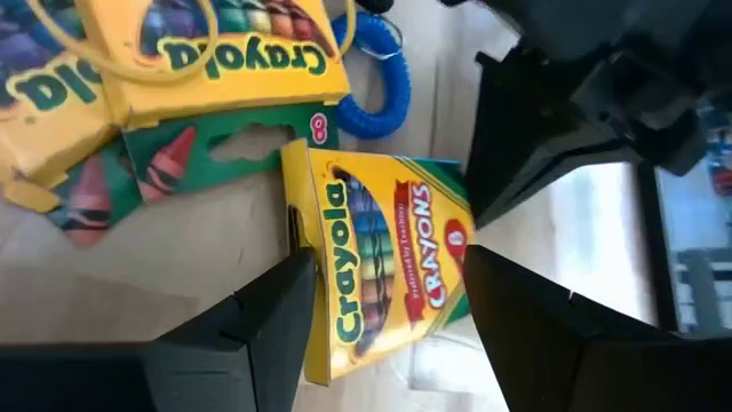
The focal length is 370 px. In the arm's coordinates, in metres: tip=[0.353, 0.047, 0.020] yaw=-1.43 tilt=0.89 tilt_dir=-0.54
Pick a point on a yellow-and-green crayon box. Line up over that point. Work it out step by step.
Yellow-and-green crayon box: at (383, 258)
Going straight down, the gripper lands at: (365, 273)
Offset right in the image ≈ 0.009 m
Offset up in the image ≈ 0.006 m
Image right, in the arm's axes = (cos(yaw), sin(yaw)) = (cos(-1.43), sin(-1.43)) = (0.140, -0.990)
Image up, in the arm's axes = (-sin(yaw), cos(yaw)) = (0.990, 0.140)
Move = offset right × image right + offset up × image up = 0.009 × (0.140, -0.990) + 0.006 × (0.990, 0.140) = (0.007, -0.008) m
New position = tip + move = (0.353, 0.047) + (0.007, -0.008) = (0.360, 0.039) m
Distance to move = √(0.007² + (-0.008)²) = 0.011 m
Already lined up (within 0.02 m)? 0.011 < 0.02, so yes
